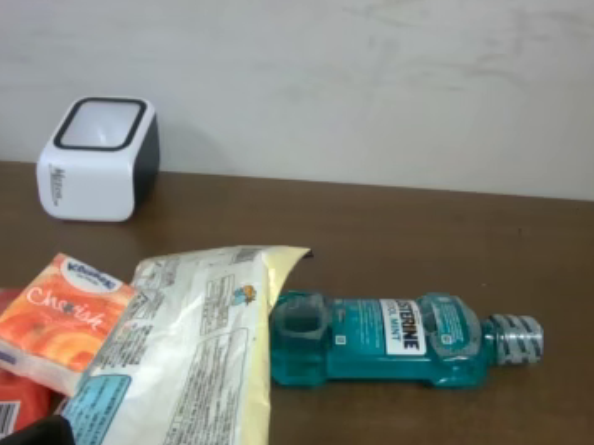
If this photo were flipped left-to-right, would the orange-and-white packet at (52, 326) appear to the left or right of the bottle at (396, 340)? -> right
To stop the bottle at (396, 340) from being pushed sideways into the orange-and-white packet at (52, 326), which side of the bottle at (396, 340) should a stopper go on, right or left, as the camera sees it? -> left
